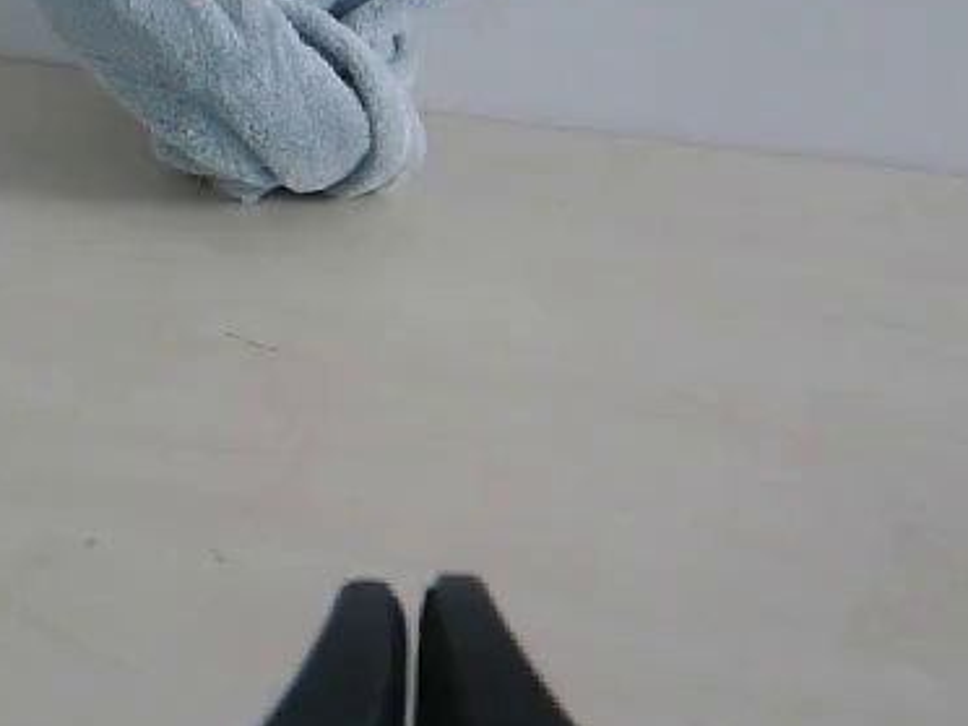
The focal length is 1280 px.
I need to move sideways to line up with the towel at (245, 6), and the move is 65 mm left.
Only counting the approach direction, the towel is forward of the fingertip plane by 421 mm.
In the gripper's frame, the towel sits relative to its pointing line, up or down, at 13 mm up.
